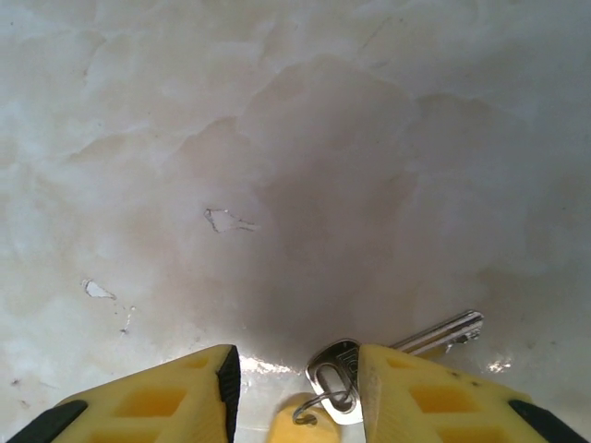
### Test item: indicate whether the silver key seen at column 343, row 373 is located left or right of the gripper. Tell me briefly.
right

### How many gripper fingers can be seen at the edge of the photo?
There are two gripper fingers.

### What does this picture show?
A metal key on a ring with a yellow tag lies on a glossy, marble-patterned surface between two gripper fingers.

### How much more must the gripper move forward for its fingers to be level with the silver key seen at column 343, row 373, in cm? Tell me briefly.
Roughly 1.0 centimetres ahead of the tips.

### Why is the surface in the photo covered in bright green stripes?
The surface isn't green-striped; it has a pale beige and grey marble-like pattern.

